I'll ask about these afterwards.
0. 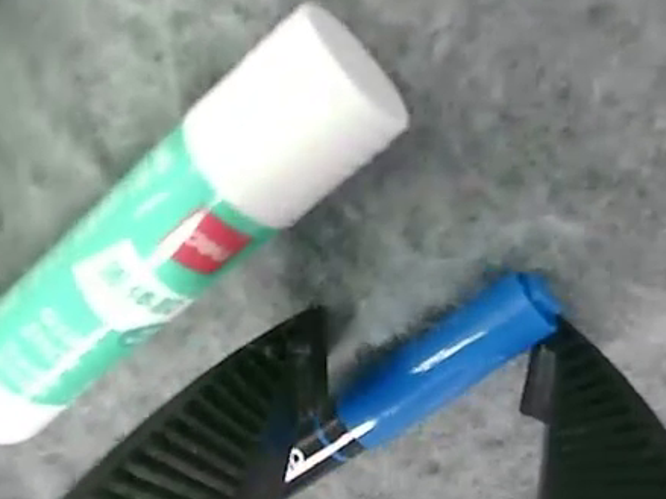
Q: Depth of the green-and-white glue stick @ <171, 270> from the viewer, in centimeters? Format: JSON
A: {"estimate_cm": 9.4}
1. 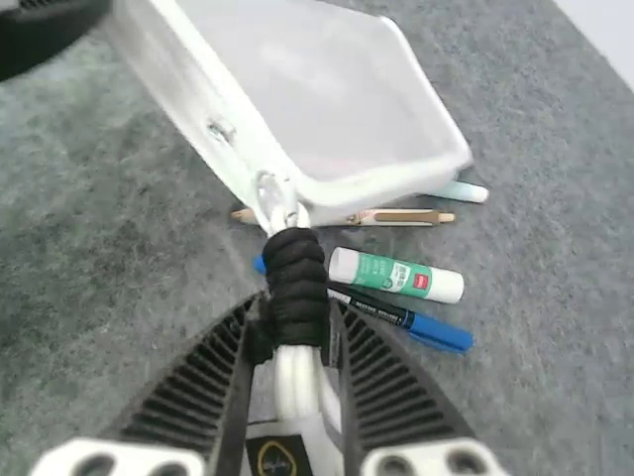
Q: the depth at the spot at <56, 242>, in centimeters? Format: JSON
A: {"estimate_cm": 24.1}
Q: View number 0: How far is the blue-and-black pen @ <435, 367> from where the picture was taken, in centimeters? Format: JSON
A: {"estimate_cm": 11.4}
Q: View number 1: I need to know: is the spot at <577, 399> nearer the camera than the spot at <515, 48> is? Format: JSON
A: {"estimate": true}
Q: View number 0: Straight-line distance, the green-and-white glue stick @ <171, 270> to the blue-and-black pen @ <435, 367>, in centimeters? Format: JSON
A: {"estimate_cm": 4.7}
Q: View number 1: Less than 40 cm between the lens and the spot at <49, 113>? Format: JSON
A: {"estimate": true}
